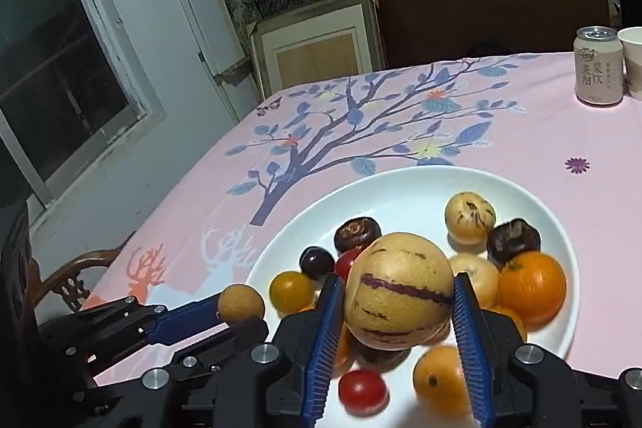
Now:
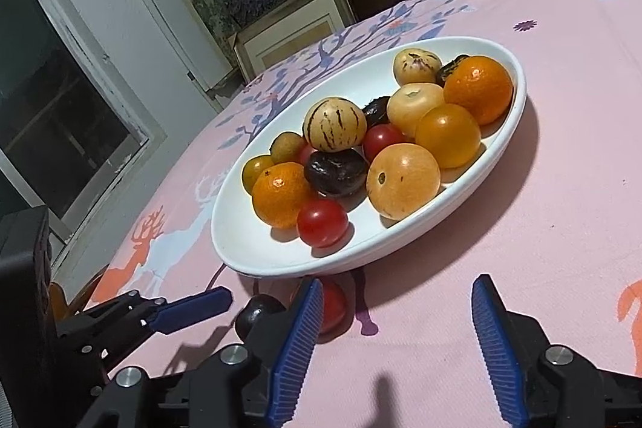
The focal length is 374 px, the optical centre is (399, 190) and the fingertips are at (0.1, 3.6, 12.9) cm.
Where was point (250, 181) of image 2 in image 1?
[279, 298]
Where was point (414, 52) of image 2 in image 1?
[472, 200]
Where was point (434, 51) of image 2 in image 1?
[492, 203]
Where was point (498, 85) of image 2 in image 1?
[555, 298]
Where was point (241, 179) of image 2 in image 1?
[268, 293]
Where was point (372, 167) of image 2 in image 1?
[424, 361]
